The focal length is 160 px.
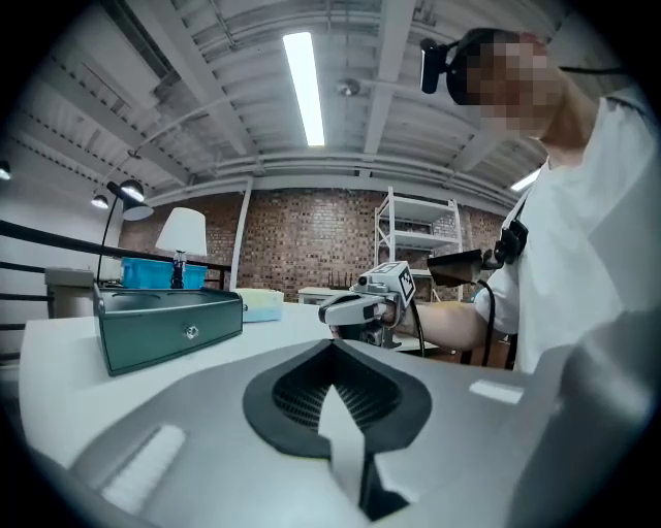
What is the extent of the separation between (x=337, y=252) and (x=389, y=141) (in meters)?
1.85

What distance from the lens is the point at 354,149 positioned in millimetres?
2095

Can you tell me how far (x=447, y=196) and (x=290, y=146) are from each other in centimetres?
283.9

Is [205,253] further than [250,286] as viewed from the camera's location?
No

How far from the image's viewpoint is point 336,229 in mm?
2298

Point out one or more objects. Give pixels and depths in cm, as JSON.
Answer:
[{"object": "brick wall", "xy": [309, 248], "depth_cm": 228.0}]

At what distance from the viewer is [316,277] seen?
2.23m

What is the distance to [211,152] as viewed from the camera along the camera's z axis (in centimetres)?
188.2

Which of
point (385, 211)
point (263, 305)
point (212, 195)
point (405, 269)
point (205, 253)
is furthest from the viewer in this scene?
point (212, 195)

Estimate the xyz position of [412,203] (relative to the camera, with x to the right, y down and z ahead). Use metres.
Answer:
(0.980, -0.719, 1.665)

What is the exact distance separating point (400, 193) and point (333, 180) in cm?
113.0

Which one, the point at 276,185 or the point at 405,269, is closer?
the point at 405,269

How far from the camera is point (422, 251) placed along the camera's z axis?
2.17 m

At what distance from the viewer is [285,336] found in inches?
12.23

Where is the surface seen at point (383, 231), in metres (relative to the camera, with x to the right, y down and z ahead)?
(0.799, -0.485, 2.239)

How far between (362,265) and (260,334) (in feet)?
6.61

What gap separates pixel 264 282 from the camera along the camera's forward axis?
2.25m

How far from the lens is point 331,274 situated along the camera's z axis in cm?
221.3
